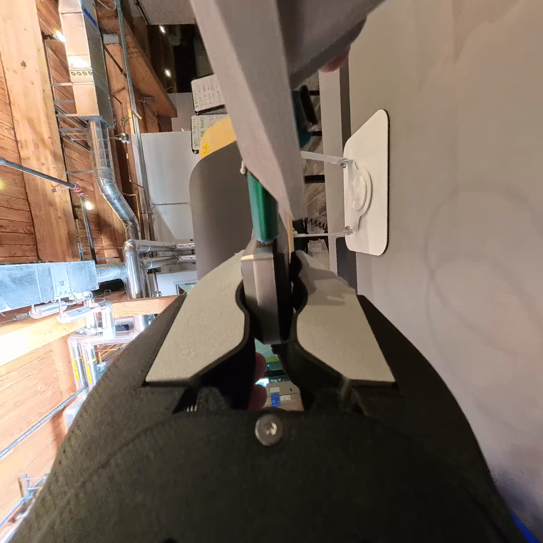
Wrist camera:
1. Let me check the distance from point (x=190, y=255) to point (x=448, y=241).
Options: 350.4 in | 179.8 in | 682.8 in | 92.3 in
179.8 in
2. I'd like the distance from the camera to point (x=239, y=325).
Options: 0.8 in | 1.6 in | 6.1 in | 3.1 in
3.1 in
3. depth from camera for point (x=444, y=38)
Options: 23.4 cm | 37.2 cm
23.4 cm
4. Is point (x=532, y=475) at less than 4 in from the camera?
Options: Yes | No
No
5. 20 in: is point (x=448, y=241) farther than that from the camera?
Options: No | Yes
No
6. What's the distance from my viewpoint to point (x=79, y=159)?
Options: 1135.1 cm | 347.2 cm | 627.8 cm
347.2 cm
